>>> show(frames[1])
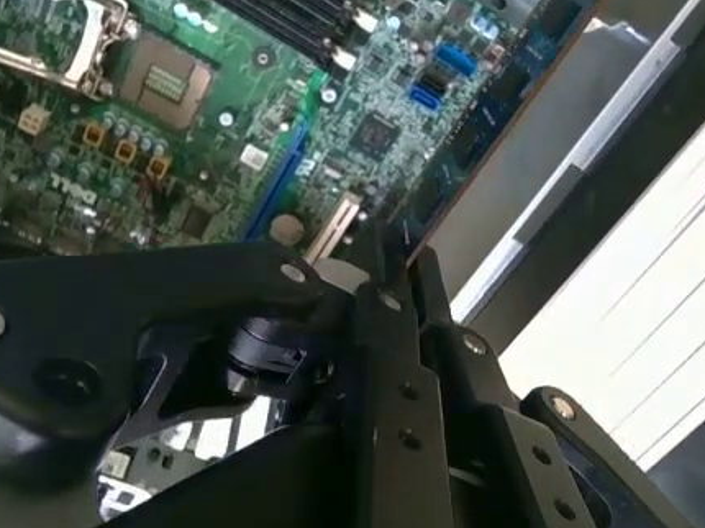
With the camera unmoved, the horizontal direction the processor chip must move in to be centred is right.
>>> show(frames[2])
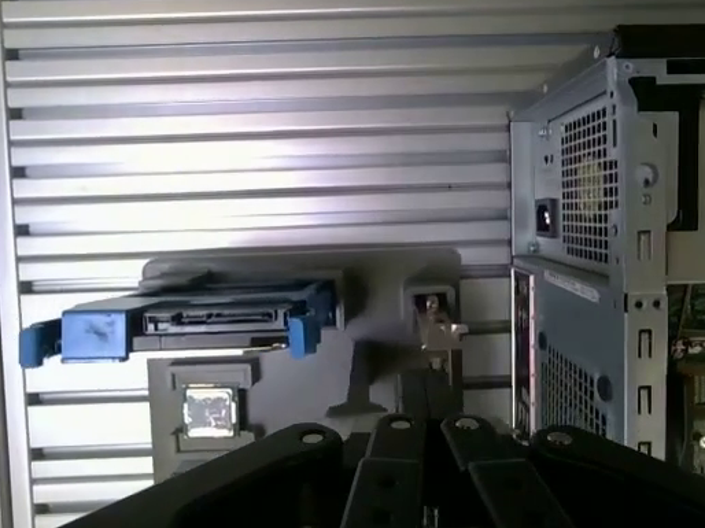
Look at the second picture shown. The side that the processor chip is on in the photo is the left.
